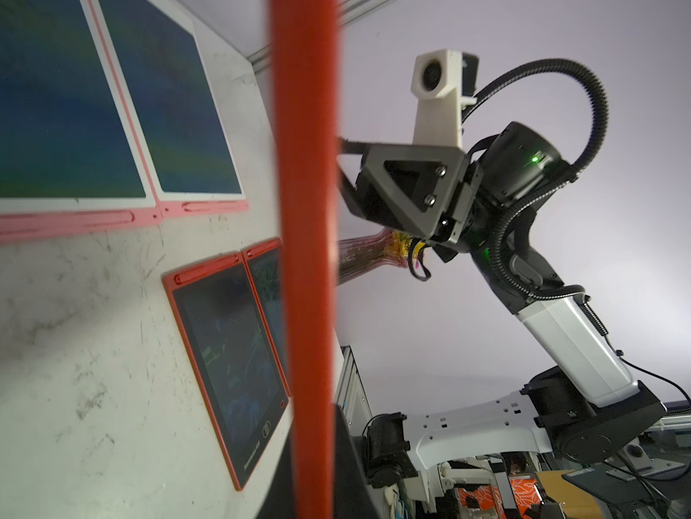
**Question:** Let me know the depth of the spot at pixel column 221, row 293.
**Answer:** 13.7 inches

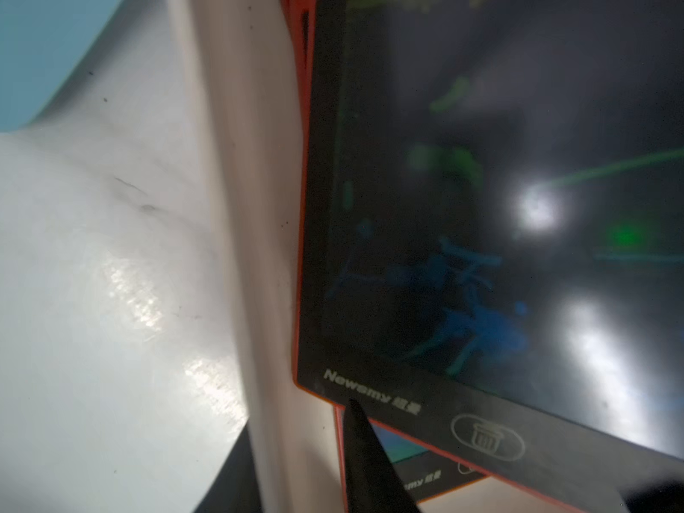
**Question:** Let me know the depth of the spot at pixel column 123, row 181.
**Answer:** 3.6 inches

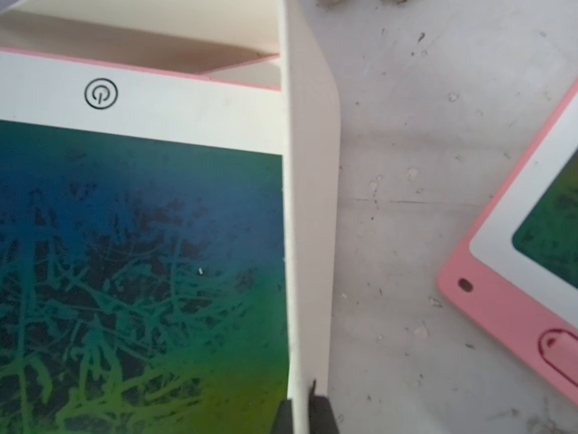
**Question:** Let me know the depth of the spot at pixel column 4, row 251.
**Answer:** 5.3 inches

